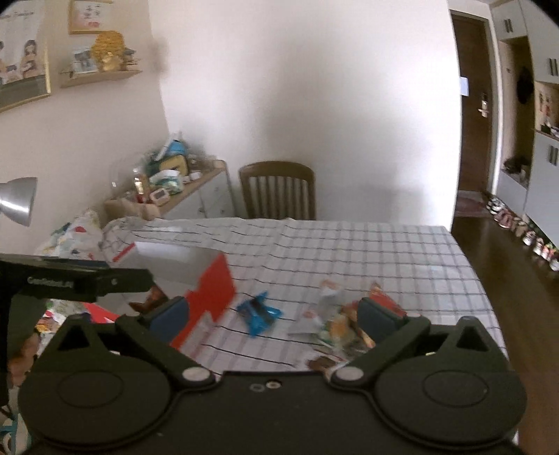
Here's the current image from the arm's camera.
> Distance of the point at [391, 123] from the lens? (Unit: centimetres) Answer in JSON.
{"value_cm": 106.9}
> The point at [483, 168] is how far from the camera? (Unit: centimetres) Answer in JSON.
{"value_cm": 223.1}
> Looking at this photo, is the point at [337, 83] farther from the camera than the point at [371, 217]? Answer in JSON.
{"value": false}
